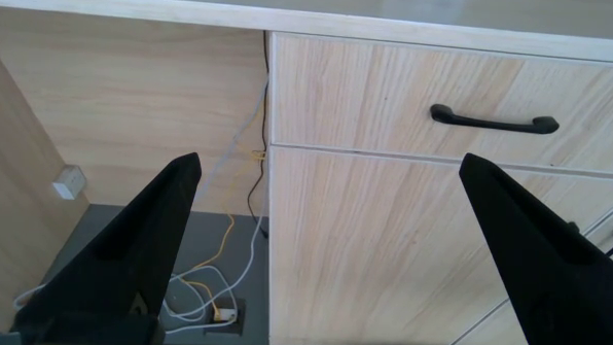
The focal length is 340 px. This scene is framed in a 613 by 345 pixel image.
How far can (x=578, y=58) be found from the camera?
288mm

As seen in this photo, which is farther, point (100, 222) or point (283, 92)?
point (100, 222)

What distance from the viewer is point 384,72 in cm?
30.3

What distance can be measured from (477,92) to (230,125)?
79.6cm

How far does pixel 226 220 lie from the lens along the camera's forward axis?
4.211 feet

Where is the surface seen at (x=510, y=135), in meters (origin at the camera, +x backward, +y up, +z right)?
(-0.347, 0.036, 0.204)

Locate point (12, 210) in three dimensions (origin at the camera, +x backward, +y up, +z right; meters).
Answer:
(-0.985, -0.105, -0.814)

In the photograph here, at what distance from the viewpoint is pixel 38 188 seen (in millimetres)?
1068

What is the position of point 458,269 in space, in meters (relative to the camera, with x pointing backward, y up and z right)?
(-0.547, -0.153, 0.240)

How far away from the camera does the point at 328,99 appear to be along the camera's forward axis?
1.069 ft

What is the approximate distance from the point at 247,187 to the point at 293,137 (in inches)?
34.11

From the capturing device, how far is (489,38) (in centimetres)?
27.9

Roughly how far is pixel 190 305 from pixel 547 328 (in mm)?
1160

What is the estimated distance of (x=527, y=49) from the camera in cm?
28.4

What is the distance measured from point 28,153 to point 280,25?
108.2 cm

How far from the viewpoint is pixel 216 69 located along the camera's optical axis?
89.3cm

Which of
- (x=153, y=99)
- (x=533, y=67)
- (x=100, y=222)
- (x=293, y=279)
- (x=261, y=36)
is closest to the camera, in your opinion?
(x=533, y=67)

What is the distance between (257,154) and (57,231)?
0.718 metres

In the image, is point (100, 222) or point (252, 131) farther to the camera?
point (100, 222)

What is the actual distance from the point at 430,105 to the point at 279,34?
152 millimetres

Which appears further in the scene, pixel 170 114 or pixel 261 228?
pixel 261 228

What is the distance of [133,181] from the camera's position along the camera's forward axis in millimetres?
1224

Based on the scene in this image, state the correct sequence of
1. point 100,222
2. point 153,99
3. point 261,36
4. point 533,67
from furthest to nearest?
point 100,222 → point 153,99 → point 261,36 → point 533,67
